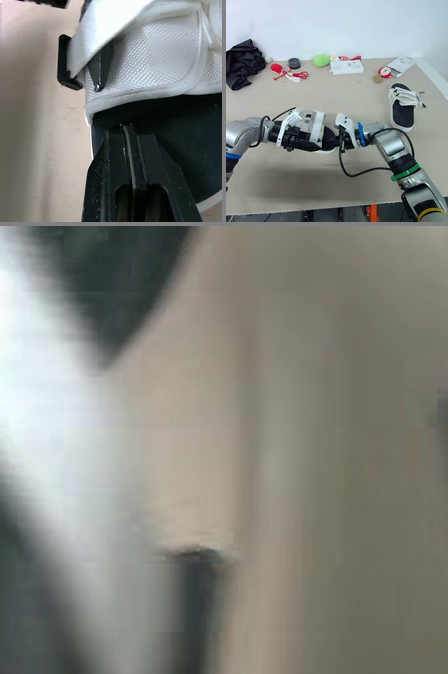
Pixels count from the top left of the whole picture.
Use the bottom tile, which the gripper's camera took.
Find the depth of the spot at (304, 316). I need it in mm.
232mm
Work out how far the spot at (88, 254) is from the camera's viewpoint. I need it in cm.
12.4cm
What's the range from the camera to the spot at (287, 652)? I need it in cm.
17.9cm
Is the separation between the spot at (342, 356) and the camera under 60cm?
Yes
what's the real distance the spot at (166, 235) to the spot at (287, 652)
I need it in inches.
3.7in
